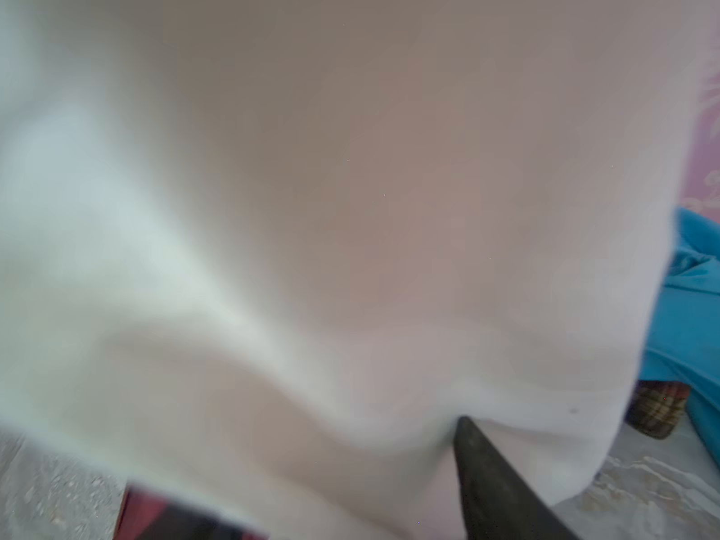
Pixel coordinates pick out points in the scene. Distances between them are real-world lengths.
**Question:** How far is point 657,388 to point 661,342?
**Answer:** about 99 millimetres

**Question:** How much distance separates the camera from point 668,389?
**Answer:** about 237 millimetres

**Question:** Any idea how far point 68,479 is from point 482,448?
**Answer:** about 354 millimetres

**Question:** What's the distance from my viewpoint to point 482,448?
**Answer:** about 79 millimetres

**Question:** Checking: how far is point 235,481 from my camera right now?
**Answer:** about 82 millimetres

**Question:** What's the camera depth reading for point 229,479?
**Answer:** about 78 millimetres

